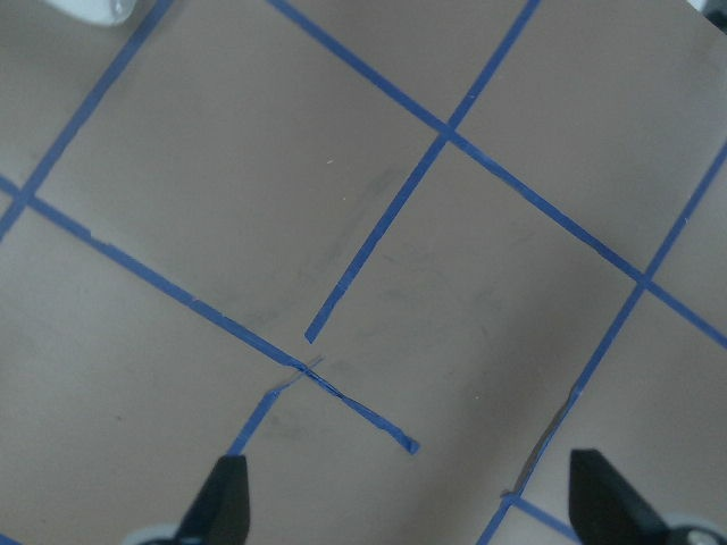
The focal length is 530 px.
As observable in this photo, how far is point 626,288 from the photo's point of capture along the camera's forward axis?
49.5 cm

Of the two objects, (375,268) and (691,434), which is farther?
(691,434)

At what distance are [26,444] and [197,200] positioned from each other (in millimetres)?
231

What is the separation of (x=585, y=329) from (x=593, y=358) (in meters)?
0.028

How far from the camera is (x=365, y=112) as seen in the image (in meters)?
0.443

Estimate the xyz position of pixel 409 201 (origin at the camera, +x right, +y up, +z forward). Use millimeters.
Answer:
(38, 63, 454)

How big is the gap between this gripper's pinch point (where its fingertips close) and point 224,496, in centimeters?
5.9

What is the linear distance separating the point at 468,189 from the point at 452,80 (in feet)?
0.310

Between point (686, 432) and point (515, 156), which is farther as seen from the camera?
point (686, 432)

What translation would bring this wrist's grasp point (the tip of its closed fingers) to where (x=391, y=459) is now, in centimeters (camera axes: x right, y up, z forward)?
(1.1, -10.4, 30.1)

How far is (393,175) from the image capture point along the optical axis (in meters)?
0.450

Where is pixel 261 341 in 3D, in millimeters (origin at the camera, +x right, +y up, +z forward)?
(-85, -55, 437)

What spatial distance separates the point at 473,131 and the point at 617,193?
15.1 centimetres

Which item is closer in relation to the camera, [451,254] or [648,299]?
[451,254]

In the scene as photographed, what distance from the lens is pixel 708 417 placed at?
51.7 centimetres

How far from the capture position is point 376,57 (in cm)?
44.3

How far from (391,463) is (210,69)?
362mm

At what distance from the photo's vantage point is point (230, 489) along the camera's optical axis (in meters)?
0.128

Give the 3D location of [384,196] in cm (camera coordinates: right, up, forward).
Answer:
(1.7, 6.6, 44.9)

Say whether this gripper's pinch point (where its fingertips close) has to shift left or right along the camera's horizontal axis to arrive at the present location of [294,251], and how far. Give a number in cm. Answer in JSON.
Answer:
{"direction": "left", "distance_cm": 7.0}

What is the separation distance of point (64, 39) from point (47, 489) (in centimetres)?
34.9

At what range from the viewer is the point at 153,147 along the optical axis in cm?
41.4

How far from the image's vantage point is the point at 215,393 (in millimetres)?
432

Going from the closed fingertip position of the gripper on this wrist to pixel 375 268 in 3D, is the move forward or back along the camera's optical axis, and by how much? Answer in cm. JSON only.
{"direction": "forward", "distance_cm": 29.1}

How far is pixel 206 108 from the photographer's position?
42.0cm
